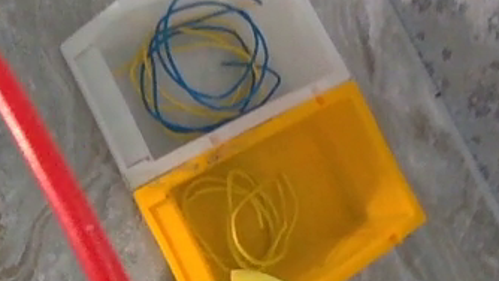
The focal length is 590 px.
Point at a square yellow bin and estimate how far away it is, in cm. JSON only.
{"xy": [341, 205], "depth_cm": 49.6}
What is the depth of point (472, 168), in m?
0.56
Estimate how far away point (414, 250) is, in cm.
51.4
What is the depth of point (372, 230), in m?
0.45
